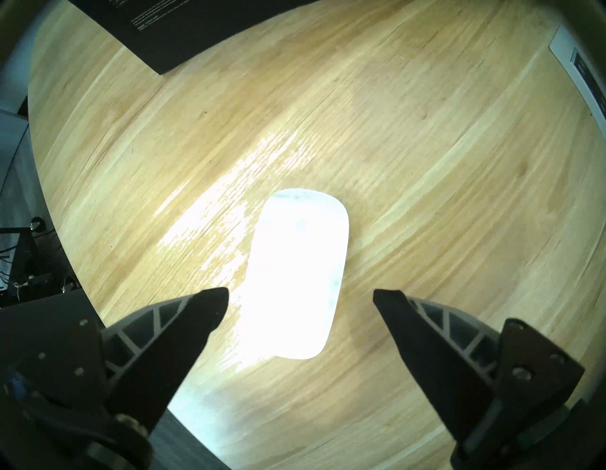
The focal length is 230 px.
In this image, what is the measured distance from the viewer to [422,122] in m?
0.14

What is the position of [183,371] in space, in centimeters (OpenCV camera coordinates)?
(-4.1, 5.1, 7.4)

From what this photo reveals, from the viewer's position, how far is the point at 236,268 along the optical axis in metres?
0.16

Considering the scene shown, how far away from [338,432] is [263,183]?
197 millimetres

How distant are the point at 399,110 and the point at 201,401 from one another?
0.26 metres

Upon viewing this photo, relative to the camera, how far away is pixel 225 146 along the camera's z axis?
0.16 meters

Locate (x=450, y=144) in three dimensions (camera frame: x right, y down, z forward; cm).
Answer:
(10.2, -5.7, 14.4)

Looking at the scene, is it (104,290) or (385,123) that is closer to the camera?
(385,123)

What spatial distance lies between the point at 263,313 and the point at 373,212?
0.10 metres

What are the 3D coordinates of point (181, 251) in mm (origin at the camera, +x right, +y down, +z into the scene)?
(-86, 16, 161)

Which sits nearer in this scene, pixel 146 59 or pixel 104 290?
pixel 146 59

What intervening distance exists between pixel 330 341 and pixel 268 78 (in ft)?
0.62

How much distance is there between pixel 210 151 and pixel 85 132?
0.433 ft

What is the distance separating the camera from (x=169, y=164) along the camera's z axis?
16.1 cm

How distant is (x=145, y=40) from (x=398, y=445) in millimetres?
351

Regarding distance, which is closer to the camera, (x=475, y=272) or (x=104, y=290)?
(x=475, y=272)

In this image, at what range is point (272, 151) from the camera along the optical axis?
0.15 meters

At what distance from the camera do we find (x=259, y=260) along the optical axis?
155 millimetres

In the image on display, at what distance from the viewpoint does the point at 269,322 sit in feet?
0.51

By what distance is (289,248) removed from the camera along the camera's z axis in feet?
0.50

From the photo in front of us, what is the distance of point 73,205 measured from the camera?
170mm
